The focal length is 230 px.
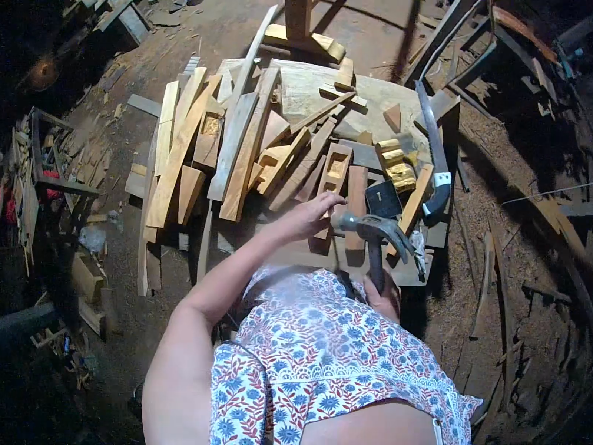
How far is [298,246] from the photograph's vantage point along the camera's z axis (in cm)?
60.6

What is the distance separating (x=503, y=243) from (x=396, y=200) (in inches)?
54.82

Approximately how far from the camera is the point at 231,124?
55.9cm

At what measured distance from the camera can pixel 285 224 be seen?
1.280 feet

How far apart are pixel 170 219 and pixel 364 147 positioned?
62.0 centimetres

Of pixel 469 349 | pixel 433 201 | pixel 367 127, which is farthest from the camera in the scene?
pixel 469 349

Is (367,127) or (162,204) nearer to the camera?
(162,204)

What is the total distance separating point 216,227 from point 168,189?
0.179 m

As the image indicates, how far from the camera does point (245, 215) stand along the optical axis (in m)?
0.600

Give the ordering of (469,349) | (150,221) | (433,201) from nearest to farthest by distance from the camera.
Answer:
(150,221), (433,201), (469,349)

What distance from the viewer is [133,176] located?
4.029 ft

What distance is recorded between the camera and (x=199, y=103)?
60.4cm

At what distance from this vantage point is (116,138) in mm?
1327

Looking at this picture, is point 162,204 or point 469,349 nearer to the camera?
point 162,204

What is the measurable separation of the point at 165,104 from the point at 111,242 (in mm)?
1273

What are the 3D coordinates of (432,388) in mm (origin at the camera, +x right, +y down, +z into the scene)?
(140, 178, 163)

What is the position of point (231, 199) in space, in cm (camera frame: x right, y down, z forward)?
(-15.3, -5.5, 52.4)

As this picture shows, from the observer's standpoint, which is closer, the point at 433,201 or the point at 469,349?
the point at 433,201

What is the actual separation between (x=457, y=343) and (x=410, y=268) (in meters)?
1.137

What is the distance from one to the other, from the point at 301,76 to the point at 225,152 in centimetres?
38.5

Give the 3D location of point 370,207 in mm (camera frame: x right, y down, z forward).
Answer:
(196, -41, 582)

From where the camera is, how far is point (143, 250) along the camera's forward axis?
594 mm

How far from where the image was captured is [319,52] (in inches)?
50.06
